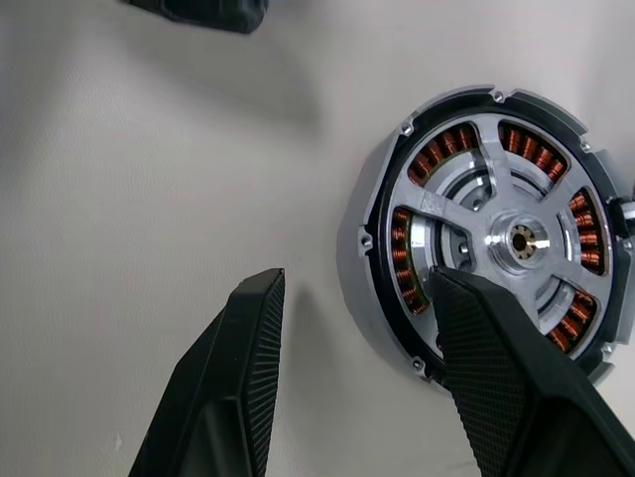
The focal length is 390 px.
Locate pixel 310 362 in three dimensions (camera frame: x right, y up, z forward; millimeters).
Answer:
(-1, -37, 118)

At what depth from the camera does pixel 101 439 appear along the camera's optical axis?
4.04 inches

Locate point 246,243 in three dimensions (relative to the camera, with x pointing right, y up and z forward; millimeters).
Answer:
(-20, -2, 119)

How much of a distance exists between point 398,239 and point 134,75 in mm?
91

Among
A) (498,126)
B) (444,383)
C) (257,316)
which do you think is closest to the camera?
(257,316)

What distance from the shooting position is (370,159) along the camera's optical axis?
13.4 cm

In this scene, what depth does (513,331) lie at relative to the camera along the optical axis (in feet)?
0.219

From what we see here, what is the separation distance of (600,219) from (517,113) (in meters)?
0.044

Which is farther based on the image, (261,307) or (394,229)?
(394,229)

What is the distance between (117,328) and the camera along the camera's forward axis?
0.352ft

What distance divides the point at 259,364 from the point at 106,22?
0.110 metres

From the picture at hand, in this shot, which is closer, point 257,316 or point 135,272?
point 257,316

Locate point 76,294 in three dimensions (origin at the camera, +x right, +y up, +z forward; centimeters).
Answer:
(-6.4, -1.5, 10.6)

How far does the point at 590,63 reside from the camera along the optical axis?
165 mm

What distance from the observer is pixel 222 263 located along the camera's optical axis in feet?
0.382

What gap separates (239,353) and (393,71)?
0.117 metres

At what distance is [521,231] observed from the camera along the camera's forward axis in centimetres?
11.5

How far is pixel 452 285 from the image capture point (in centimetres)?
9.1

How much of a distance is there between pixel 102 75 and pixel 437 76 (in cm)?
11.3

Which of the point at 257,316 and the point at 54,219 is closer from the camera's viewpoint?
the point at 257,316

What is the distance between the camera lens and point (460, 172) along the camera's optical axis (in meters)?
0.115

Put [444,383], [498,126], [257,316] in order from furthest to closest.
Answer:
[498,126] → [444,383] → [257,316]

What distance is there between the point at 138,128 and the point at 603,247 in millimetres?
150
